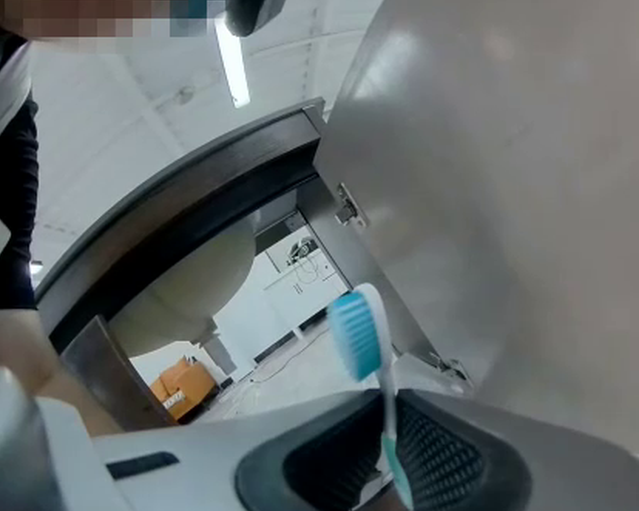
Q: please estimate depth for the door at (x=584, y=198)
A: 6.7cm
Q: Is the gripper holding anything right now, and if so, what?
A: Yes, it is holding a toothbrush between its dark, textured fingers.
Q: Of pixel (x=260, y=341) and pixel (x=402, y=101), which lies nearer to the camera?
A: pixel (x=402, y=101)
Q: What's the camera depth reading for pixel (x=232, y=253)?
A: 49.1cm
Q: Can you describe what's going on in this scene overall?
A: The view is tilted, looking past a gripper toward an open cabinet-like frame with a large grey panel on the right and a rounded pale basin shape inside. Through the opening you can see a room with white cabinets, a pale floor and some brown cardboard-like material. Above is a white ceiling with a bright strip light, and part of a person in dark clothing is visible on the left.
